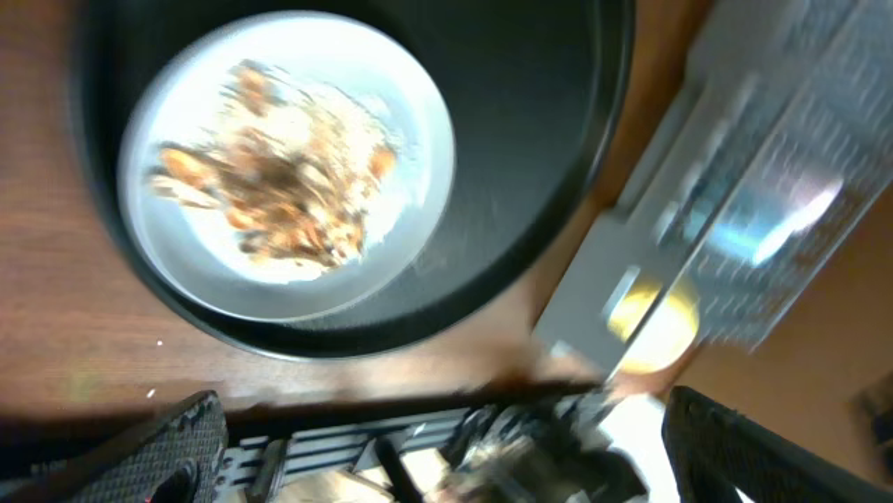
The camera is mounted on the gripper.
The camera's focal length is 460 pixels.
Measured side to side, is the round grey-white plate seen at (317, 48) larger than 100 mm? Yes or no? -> yes
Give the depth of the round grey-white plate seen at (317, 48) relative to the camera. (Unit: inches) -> around 9.2 in
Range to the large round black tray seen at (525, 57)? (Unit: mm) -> around 318 mm
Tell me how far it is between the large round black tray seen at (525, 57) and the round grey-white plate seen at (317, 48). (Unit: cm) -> around 15.2 cm
